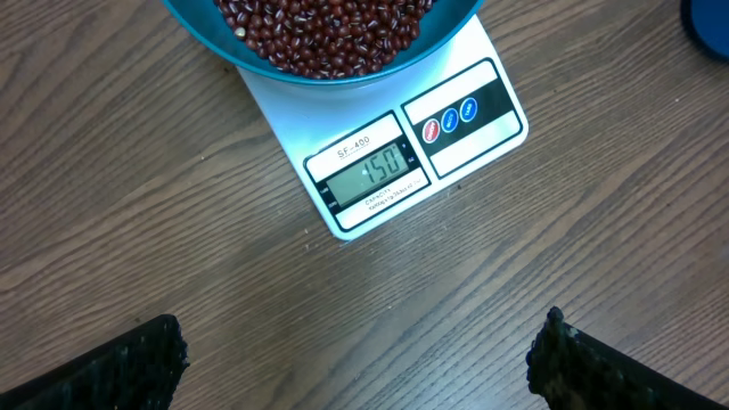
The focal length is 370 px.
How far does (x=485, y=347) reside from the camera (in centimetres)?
26.7

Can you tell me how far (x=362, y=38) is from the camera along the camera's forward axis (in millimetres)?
206

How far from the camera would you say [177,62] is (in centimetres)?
25.1

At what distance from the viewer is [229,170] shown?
0.835 feet

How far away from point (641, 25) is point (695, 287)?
198 millimetres

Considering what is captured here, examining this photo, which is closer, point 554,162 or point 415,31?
point 415,31

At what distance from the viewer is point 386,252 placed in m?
0.261

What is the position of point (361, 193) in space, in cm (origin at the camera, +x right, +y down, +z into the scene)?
(-0.3, -0.9, 24.3)

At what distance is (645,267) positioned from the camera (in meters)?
0.271

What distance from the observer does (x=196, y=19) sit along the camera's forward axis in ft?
0.555

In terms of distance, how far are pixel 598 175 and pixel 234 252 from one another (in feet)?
0.874

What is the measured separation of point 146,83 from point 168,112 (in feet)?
0.079

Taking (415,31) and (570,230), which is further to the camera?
(570,230)

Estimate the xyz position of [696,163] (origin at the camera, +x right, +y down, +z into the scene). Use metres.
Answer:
(0.244, -0.032, 0.271)

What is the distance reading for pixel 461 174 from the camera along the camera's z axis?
0.248 m

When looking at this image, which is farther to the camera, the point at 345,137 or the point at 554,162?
the point at 554,162

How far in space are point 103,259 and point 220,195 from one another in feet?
0.300
